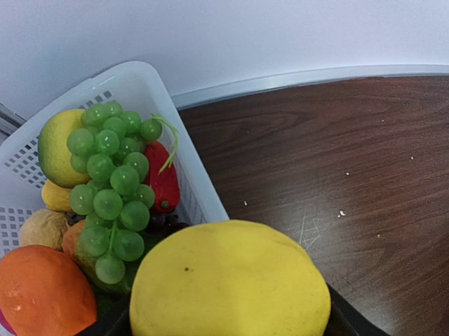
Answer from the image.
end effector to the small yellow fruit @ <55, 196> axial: 0.114 m
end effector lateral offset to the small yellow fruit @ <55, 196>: left 0.192 m
